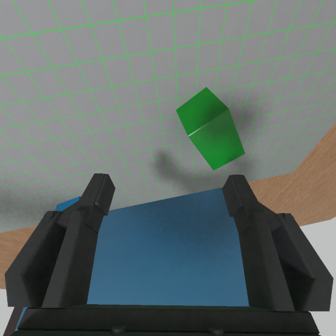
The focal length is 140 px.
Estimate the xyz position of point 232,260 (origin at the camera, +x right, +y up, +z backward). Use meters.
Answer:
(0.225, -0.324, -0.500)

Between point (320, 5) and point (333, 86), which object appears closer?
point (320, 5)

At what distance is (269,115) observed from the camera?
19.5cm

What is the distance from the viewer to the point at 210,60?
13.7cm

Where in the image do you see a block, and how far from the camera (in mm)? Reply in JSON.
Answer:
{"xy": [211, 128], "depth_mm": 128}

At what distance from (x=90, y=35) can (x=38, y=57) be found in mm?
47

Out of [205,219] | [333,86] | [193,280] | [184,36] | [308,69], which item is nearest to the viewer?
[184,36]

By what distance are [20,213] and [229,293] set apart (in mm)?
582

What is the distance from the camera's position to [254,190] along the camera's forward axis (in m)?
2.019

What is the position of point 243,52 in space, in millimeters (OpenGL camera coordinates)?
(72, 110, -137)

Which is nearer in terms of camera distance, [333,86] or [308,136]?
[333,86]

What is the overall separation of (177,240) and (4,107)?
579 millimetres

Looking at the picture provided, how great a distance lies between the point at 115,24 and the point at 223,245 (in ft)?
2.076

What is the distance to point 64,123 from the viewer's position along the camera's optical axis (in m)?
0.157

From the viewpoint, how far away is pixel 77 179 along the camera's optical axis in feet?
0.722

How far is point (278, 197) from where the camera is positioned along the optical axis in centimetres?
233.4

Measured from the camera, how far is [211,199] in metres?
0.664

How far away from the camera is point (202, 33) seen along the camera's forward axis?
122 millimetres
